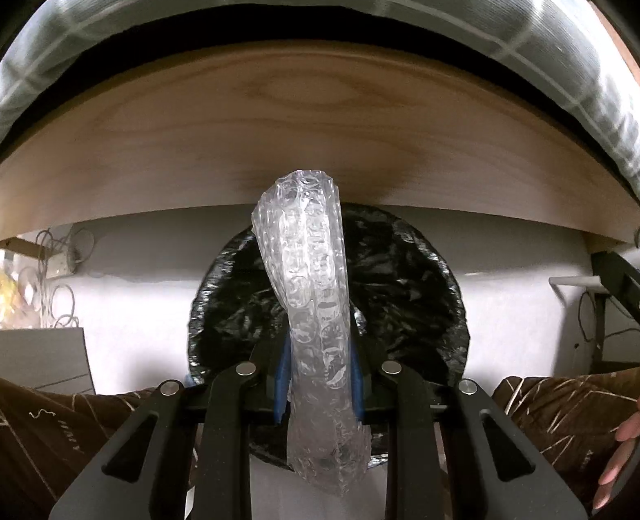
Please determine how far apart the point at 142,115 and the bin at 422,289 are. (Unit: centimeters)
Around 29.7 cm.
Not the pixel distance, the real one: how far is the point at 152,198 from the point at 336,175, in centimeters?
Around 17.1 cm.
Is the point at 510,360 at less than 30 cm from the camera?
No.
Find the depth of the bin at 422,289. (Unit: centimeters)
Around 27.0 cm.
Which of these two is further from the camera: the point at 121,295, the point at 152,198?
The point at 121,295.
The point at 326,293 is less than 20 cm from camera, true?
Yes.
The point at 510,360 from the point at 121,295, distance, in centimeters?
Around 97.5 cm.
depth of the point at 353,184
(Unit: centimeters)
Around 20.4 cm.
